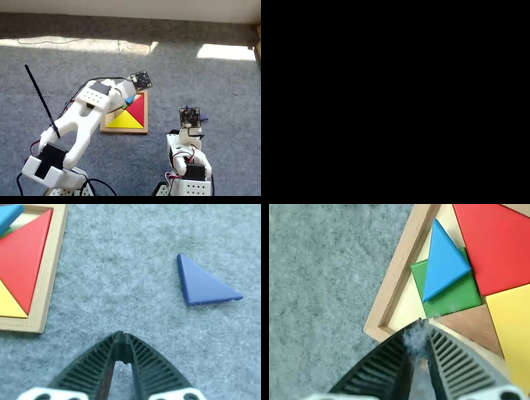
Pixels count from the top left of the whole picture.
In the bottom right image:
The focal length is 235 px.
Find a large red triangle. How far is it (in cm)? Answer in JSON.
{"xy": [514, 244], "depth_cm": 12.7}
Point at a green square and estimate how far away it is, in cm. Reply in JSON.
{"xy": [456, 298], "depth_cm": 13.9}
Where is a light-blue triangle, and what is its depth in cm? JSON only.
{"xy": [443, 260], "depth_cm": 13.1}
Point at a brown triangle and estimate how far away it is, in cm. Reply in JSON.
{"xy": [475, 325], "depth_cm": 14.0}
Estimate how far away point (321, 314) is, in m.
0.182
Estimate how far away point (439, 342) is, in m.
0.109
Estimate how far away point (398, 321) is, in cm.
16.2
